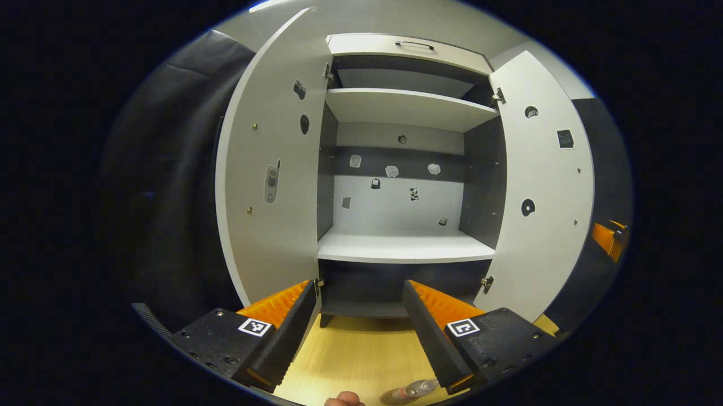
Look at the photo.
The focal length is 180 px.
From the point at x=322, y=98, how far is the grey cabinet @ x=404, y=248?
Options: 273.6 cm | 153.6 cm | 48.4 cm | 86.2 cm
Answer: 48.4 cm
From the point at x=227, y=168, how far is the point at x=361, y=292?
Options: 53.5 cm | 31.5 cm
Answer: 53.5 cm
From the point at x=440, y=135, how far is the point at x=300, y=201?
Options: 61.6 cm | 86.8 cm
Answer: 61.6 cm
